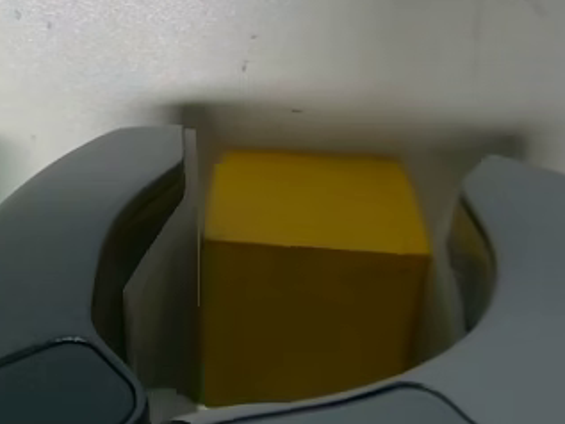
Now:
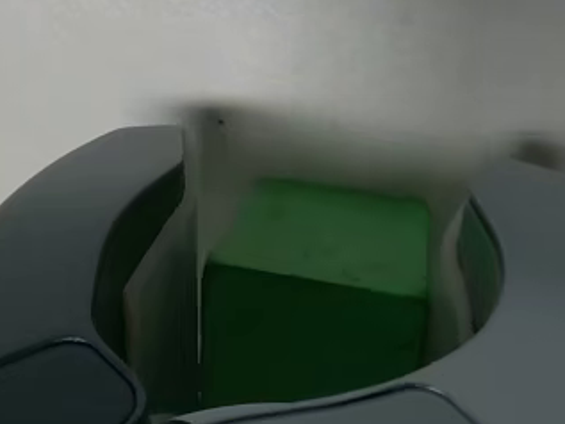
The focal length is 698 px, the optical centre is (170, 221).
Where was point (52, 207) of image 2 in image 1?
on the gripper
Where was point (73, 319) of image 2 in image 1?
on the gripper
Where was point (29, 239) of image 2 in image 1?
on the gripper
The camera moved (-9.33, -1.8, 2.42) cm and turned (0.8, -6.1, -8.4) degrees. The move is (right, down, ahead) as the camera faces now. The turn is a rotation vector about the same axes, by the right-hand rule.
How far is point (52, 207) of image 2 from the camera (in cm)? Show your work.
Same point in image 1: it moves with the camera, so can't triangulate
Depth ≈ 9.8 cm
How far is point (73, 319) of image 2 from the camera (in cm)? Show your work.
Same point in image 1: it moves with the camera, so can't triangulate
Depth ≈ 8.0 cm
